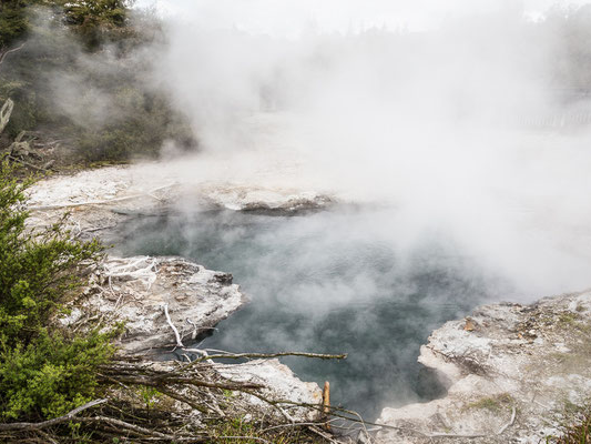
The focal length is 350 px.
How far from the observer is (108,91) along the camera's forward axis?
9499mm

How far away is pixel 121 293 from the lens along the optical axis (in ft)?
14.4

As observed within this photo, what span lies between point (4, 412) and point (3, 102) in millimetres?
8847

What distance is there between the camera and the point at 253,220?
263 inches

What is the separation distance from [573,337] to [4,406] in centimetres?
481

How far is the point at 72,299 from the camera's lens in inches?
144

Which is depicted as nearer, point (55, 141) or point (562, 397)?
point (562, 397)

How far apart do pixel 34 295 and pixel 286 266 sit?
3.42m

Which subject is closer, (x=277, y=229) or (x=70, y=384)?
(x=70, y=384)

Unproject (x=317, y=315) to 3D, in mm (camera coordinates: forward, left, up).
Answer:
(4511, -291, -1209)

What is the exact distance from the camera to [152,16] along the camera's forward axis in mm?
10496

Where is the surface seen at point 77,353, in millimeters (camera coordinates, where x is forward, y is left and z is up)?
(2126, 1290, -779)

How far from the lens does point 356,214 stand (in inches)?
273

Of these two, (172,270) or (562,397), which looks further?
(172,270)

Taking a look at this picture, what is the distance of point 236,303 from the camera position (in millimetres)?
4661

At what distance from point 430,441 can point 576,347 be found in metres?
1.97

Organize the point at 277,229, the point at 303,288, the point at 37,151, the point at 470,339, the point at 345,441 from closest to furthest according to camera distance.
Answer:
the point at 345,441 → the point at 470,339 → the point at 303,288 → the point at 277,229 → the point at 37,151

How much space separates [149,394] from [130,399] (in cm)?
33

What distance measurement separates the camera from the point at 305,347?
158 inches

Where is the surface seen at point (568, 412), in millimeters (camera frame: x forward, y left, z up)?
(2815, -2256, -1573)

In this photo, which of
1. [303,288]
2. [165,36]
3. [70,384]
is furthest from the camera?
[165,36]

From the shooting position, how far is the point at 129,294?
4.41m

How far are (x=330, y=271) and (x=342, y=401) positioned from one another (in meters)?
2.14
